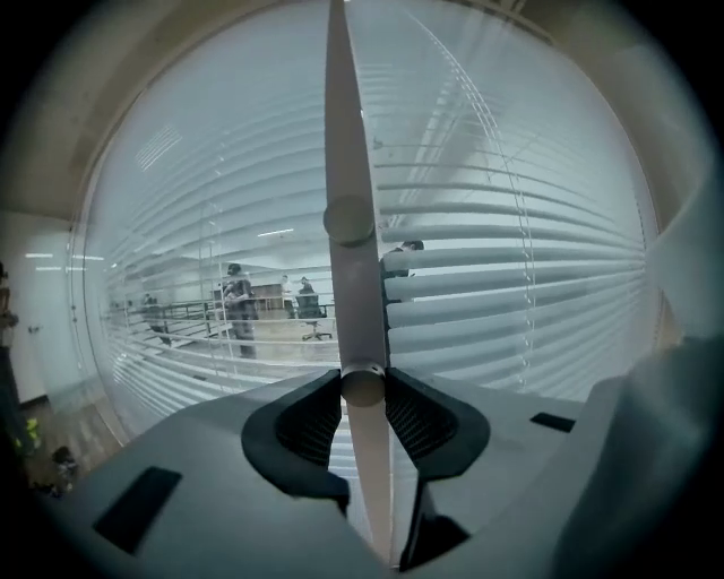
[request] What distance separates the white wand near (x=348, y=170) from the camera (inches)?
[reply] The camera is 3.6 inches from the white wand near (x=348, y=170).
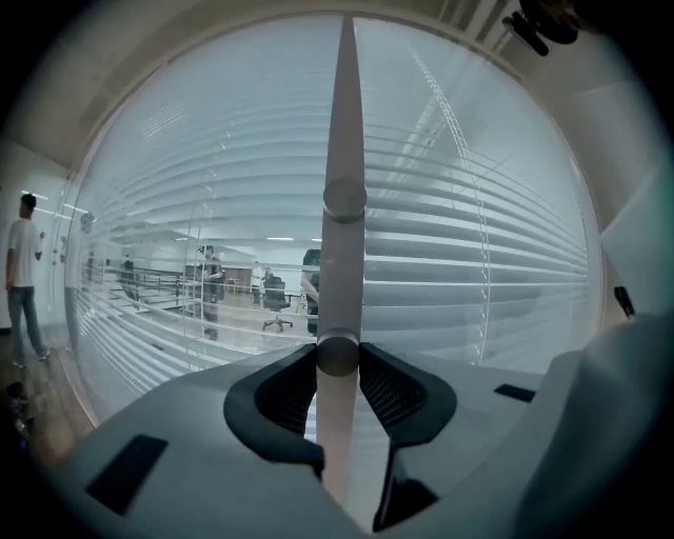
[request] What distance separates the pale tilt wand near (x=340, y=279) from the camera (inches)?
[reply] The camera is 3.7 inches from the pale tilt wand near (x=340, y=279).
